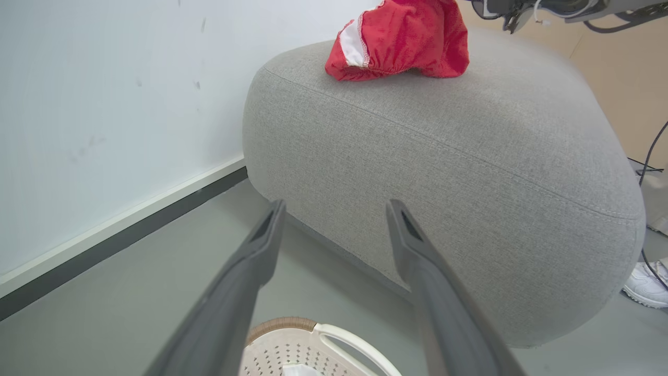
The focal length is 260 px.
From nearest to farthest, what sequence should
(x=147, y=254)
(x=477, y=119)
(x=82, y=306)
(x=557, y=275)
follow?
1. (x=557, y=275)
2. (x=477, y=119)
3. (x=82, y=306)
4. (x=147, y=254)

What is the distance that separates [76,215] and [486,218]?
23.22 inches

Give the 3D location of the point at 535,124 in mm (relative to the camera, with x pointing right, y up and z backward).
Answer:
(233, 88, -289)

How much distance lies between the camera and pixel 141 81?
14.90 inches

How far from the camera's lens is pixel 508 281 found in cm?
26.9

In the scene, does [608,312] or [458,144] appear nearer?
[458,144]

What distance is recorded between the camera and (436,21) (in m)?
0.303

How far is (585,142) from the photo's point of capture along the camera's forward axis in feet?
0.903

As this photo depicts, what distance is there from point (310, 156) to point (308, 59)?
0.146 metres

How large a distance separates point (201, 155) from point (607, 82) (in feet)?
4.816

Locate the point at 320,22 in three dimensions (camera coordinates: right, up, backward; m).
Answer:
(-0.038, 0.436, -0.613)

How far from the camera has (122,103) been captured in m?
0.373

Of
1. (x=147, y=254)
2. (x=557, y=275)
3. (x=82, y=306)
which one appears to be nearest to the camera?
(x=557, y=275)

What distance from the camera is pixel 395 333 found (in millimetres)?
426

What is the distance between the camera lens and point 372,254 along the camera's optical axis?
0.367 meters

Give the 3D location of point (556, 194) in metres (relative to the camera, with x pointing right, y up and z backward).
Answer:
(0.216, 0.005, -0.242)

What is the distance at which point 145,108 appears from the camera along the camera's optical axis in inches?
15.87

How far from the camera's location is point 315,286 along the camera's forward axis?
468mm

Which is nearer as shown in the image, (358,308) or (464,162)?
(464,162)

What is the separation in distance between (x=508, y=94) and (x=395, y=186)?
206 millimetres

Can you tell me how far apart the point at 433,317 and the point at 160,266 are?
520mm

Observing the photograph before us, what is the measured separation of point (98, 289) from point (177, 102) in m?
0.344

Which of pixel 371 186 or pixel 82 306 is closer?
pixel 371 186
